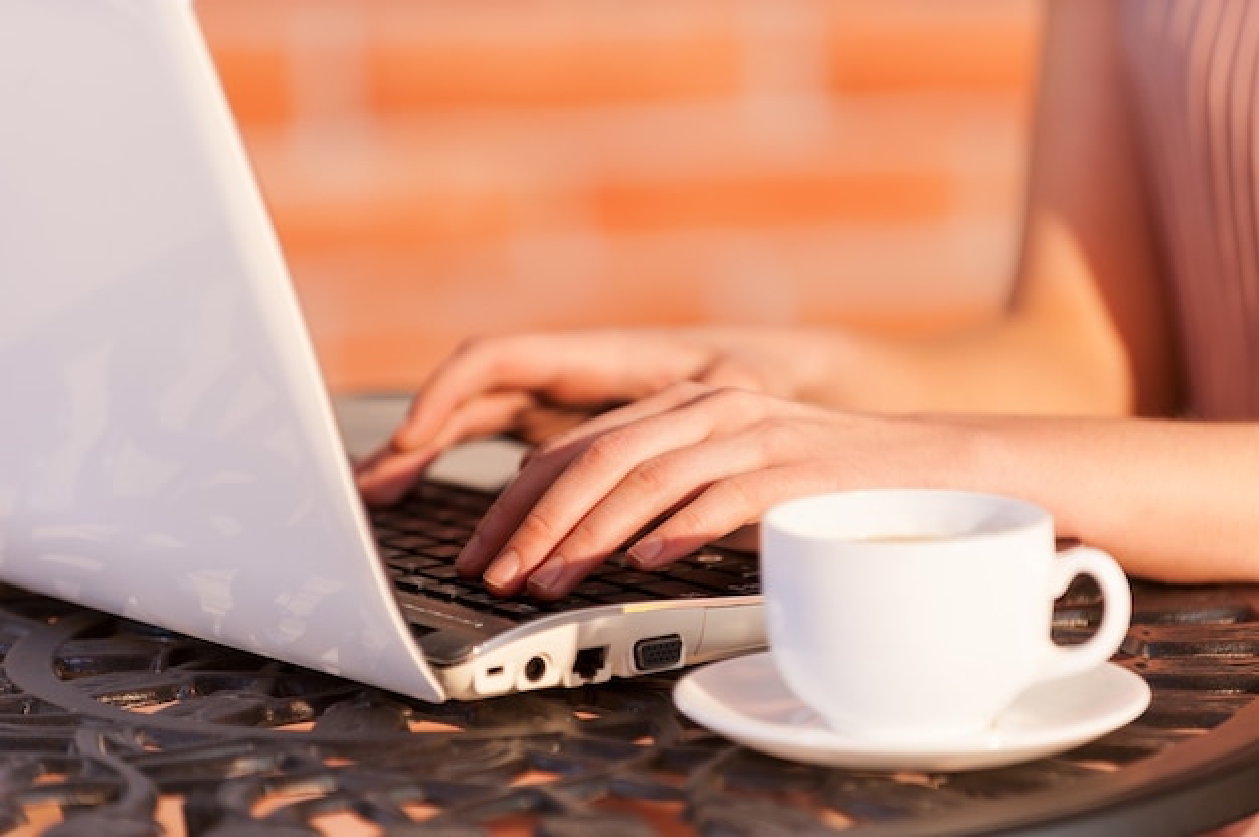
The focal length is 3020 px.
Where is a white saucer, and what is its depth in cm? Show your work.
Pixel: (811, 741)
Opposite edges: (674, 701), (1137, 717)
Size in pixels = sqrt((1137 - 674)^2 + (717 - 701)^2) = 463 px
Actual size: about 14.2 cm
Depth = focal length * actual size / size in pixels = 3020 * 14.2 / 463 = 92.6 cm
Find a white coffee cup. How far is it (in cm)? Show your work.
Pixel: (922, 606)
Opposite edges: (769, 606), (1131, 614)
Size in pixels = sqrt((1131 - 769)^2 + (614 - 606)^2) = 362 px
Actual size: about 10.8 cm
Depth = focal length * actual size / size in pixels = 3020 * 10.8 / 362 = 90.1 cm
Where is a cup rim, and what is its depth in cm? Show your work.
Pixel: (809, 530)
Opposite edges: (763, 518), (1048, 512)
Size in pixels = sqrt((1048 - 763)^2 + (518 - 512)^2) = 285 px
Actual size: about 8.8 cm
Depth = focal length * actual size / size in pixels = 3020 * 8.8 / 285 = 93.2 cm
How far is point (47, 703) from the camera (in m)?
1.010
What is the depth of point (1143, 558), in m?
1.130
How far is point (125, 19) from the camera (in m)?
0.866
